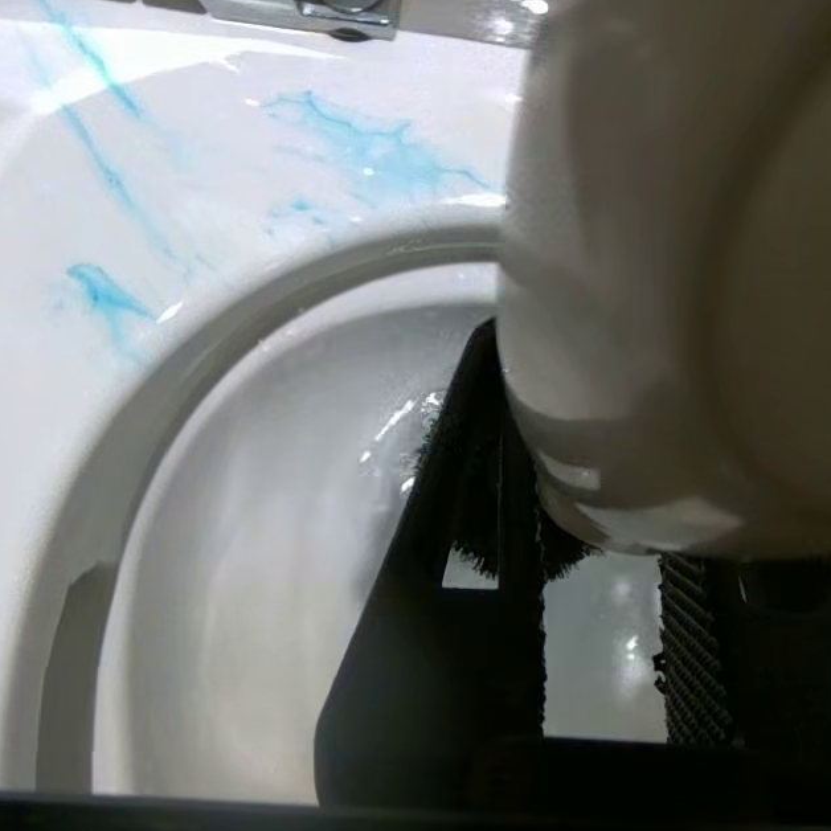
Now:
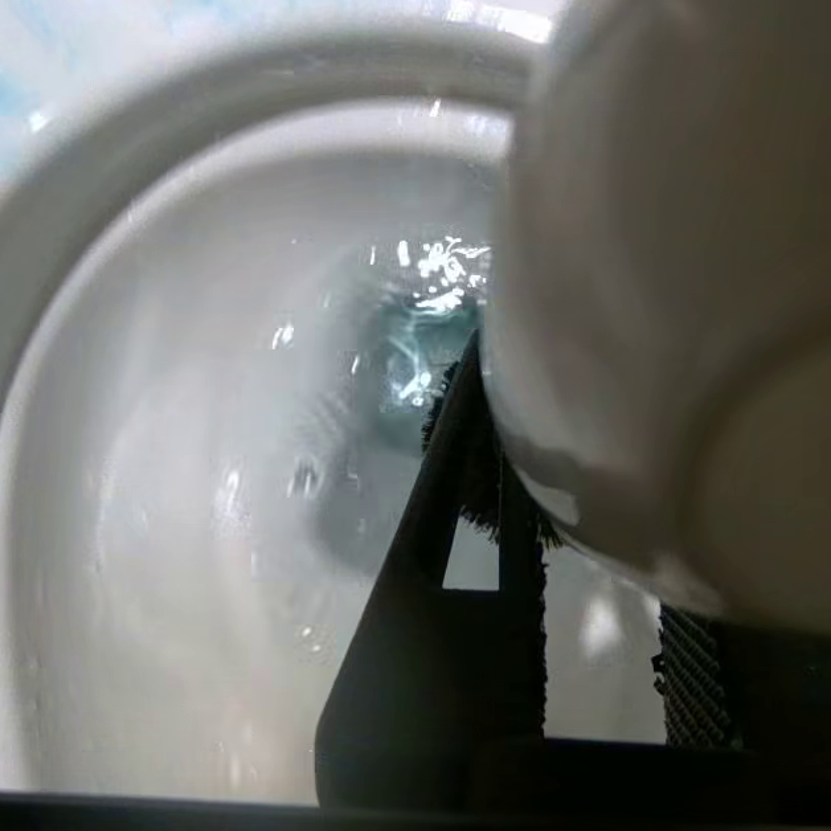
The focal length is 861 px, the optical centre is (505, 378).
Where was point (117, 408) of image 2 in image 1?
[216, 546]
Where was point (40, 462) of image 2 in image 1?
[153, 603]
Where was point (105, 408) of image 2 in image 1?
[206, 547]
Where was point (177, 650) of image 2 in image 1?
[275, 767]
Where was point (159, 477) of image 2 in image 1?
[253, 605]
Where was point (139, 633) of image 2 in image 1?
[240, 753]
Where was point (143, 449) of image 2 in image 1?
[239, 581]
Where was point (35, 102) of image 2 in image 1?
[160, 307]
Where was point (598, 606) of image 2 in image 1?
hidden
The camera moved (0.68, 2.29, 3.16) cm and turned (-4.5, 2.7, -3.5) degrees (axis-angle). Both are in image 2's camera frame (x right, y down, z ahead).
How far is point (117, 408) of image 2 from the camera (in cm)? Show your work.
Same point in image 1: (216, 546)
Lens distortion: small
With the camera's turn undone = (216, 546) rotated by (4.5, -2.7, 3.5) degrees = (166, 460)
Shift in y = 460 − 408 = 52 px
Pixels from centre = 460 − 378 = 82 px
Depth = (focal length × move down − pixels from centre × move ahead) ÷ shift = (861 × 2.29 − 82 × 3.16) ÷ 52 = (1971.69 − 259.12) ÷ 52 = 1712.57 ÷ 52 = 32.9 cm
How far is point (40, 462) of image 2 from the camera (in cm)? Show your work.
Same point in image 1: (153, 603)
Lens distortion: small
With the camera's turn undone = (153, 603) rotated by (4.5, -2.7, 3.5) degrees = (100, 513)
Shift in x = 100 − 40 = 60 px
Pixels from centre = 100 − 505 = -405 px
Depth = (focal length × move right − pixels from centre × move ahead) ÷ shift = (861 × 0.68 − (-405) × 3.16) ÷ 60 = (585.48 − (-1279.8)) ÷ 60 = 1865.28 ÷ 60 = 31.1 cm
